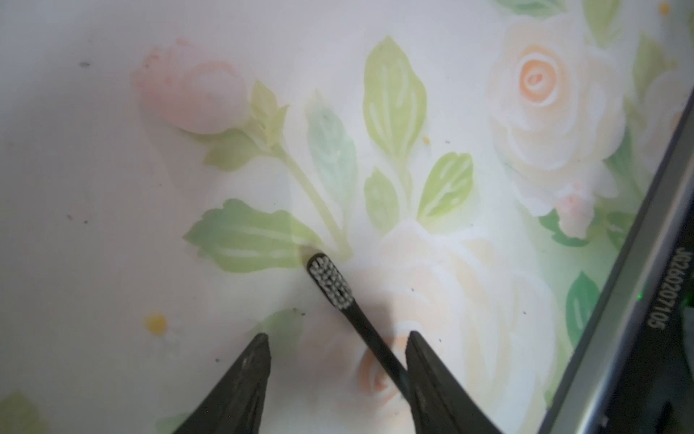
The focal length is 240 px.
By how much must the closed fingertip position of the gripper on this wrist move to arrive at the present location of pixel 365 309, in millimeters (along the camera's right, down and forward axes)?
(11, -10, 11)

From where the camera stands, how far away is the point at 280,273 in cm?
10.2

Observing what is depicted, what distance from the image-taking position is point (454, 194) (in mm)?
115

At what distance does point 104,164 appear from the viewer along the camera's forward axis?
95 mm

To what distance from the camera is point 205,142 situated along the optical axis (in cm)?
10.1

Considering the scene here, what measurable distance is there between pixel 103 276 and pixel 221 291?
0.04 m

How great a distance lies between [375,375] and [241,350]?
0.187 feet

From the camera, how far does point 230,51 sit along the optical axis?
10.4 cm

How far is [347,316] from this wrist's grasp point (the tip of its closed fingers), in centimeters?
1.2

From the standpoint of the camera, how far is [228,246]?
0.327 ft

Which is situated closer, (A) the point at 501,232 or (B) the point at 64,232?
(B) the point at 64,232

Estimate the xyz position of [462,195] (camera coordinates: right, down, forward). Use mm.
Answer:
(59, -7, 116)

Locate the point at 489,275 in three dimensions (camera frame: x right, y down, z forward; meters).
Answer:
(0.072, 0.029, 0.116)

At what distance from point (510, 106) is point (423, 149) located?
5.3cm

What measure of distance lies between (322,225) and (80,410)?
0.11m

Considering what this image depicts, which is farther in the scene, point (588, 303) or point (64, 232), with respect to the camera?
point (588, 303)

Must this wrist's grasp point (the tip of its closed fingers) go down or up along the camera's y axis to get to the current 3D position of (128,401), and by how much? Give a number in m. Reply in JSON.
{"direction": "down", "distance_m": 0.017}

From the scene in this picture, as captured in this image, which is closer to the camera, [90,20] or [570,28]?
[90,20]

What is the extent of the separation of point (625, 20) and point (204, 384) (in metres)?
0.27

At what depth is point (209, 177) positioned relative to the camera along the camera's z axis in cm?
10.0

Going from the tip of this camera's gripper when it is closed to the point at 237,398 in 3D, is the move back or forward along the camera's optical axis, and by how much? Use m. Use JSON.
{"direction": "back", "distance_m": 0.030}

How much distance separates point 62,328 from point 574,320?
223 mm

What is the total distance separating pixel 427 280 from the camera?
111 millimetres

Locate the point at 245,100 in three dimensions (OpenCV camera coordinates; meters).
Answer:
(-0.040, -0.044, 0.104)

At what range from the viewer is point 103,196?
0.309 feet
